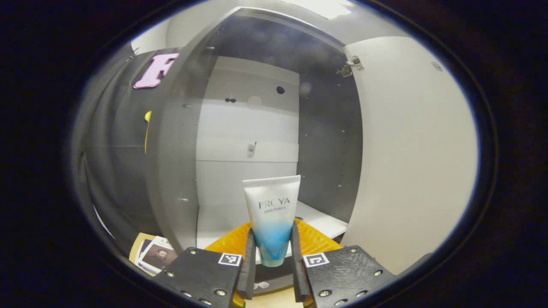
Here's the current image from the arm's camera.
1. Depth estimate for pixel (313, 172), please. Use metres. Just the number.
0.448
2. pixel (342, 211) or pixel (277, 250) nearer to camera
pixel (277, 250)
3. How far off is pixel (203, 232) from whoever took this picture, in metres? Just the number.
0.237
